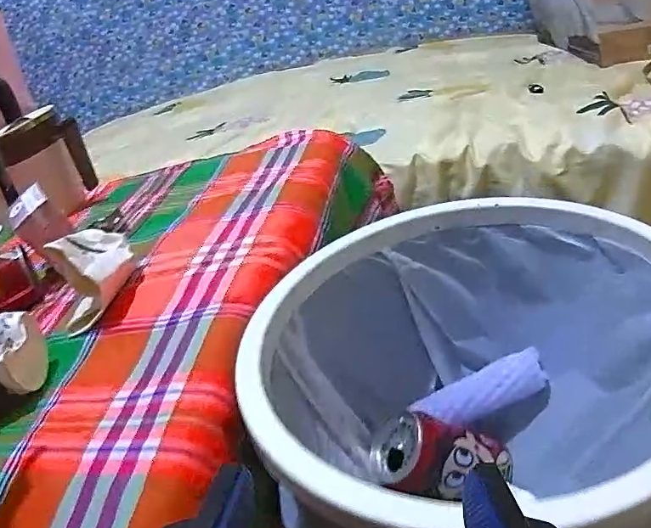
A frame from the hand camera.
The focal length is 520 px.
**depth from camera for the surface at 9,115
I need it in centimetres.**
I'd say 58 centimetres.

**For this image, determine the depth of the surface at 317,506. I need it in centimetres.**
17 centimetres or so.

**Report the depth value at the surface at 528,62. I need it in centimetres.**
115 centimetres, roughly.

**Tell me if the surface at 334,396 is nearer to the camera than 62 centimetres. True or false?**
True.

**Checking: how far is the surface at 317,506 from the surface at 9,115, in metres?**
Looks like 0.65 metres.

